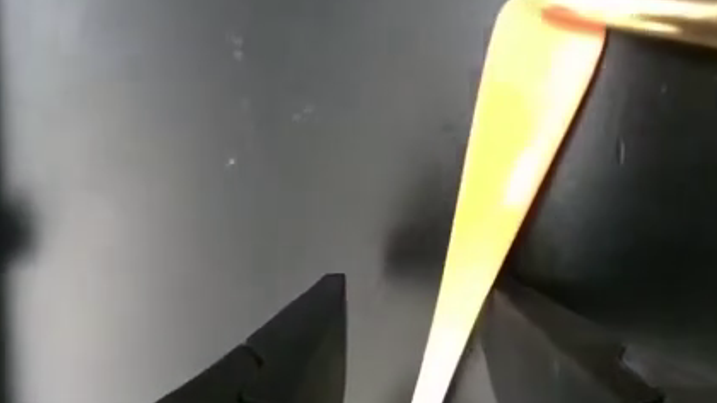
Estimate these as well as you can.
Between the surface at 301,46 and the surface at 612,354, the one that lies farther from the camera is the surface at 301,46.
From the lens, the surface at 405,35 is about 9.4 centimeters away.
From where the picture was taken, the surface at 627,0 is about 7.4 centimeters away.
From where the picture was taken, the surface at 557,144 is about 8.4 centimeters away.
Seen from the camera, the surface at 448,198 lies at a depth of 9.6 centimeters.
